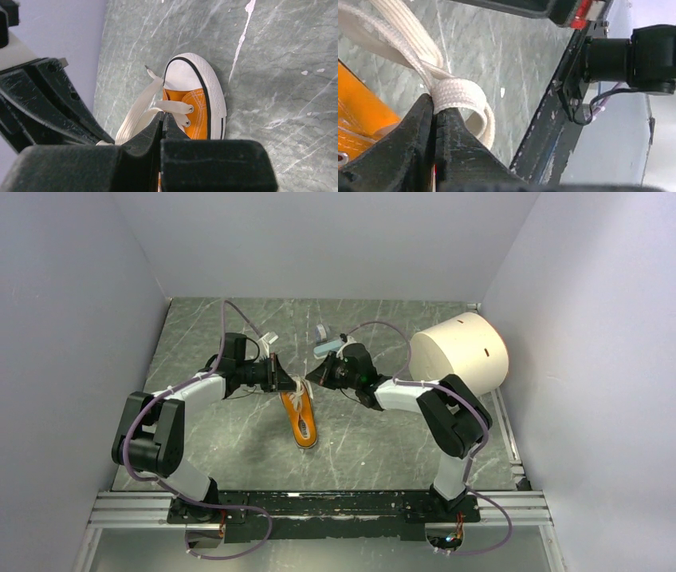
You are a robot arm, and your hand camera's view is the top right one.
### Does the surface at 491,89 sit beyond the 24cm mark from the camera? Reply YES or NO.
YES

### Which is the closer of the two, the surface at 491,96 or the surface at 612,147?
the surface at 491,96

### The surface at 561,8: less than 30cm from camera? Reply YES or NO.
YES

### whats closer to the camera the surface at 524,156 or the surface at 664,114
the surface at 524,156

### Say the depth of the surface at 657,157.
roughly 116.3cm

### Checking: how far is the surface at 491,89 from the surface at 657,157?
roughly 88.6cm

